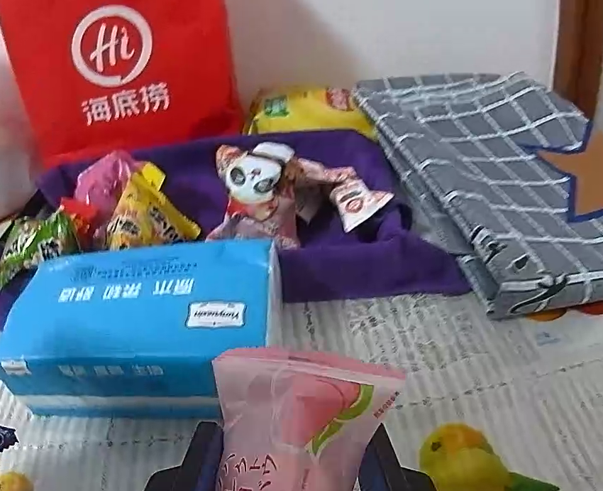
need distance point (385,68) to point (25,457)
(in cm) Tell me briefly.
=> Somewhere around 56.3 cm.
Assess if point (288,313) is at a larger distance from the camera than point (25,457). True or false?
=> True.
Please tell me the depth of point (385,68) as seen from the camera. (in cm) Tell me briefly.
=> Around 53.9 cm.
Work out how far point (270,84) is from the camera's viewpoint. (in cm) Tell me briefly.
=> Maybe 53.4 cm.
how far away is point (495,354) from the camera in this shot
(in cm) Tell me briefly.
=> Roughly 23.7 cm.
